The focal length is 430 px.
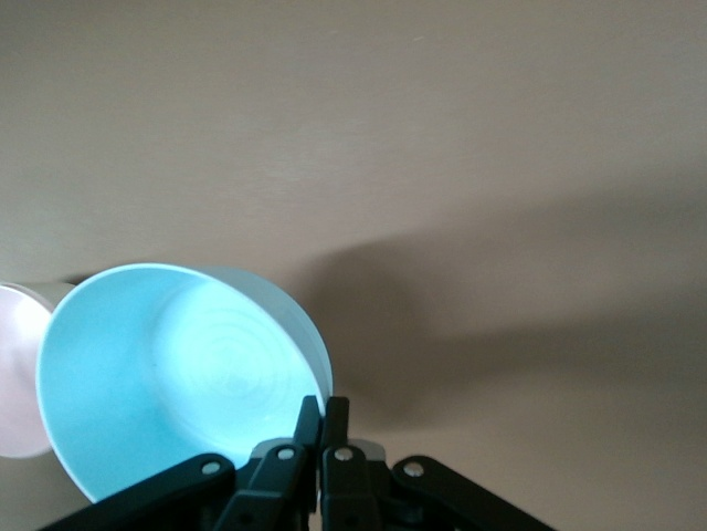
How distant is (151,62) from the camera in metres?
0.275

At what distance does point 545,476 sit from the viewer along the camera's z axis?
251 mm

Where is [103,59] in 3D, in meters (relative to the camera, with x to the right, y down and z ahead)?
(-0.171, -0.140, 0.286)

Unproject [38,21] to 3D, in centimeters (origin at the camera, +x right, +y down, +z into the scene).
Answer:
(-22.2, -17.1, 29.6)

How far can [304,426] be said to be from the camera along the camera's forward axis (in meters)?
0.135

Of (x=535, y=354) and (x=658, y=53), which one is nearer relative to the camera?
(x=658, y=53)

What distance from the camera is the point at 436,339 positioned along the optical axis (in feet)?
0.834

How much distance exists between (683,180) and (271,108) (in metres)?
0.222

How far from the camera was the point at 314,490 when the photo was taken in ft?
0.403

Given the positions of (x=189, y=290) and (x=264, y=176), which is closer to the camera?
(x=189, y=290)

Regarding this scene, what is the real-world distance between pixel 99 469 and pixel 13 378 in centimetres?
21.5

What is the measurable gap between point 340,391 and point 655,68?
0.803 feet

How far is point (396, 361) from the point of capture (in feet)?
0.869

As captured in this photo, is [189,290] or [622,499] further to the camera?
[622,499]

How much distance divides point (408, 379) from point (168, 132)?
0.224 m

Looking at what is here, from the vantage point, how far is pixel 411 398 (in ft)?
0.874

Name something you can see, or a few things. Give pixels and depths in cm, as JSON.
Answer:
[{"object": "blue bowl", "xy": [166, 376], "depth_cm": 19.6}]

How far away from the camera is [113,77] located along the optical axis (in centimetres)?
28.6
